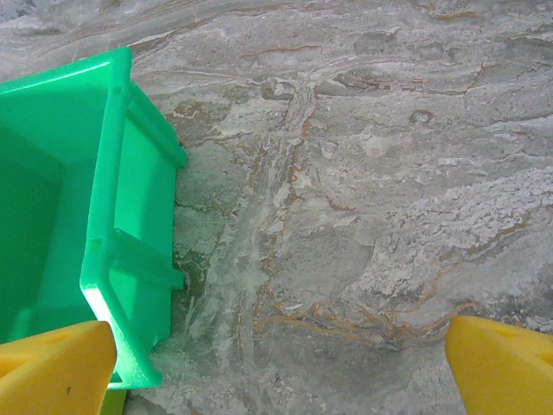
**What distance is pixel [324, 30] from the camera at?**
270 mm

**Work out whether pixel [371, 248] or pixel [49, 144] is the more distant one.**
Pixel [49, 144]

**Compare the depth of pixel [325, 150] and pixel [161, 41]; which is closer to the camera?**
Pixel [325, 150]

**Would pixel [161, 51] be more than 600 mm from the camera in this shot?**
No

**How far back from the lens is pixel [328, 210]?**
208 mm

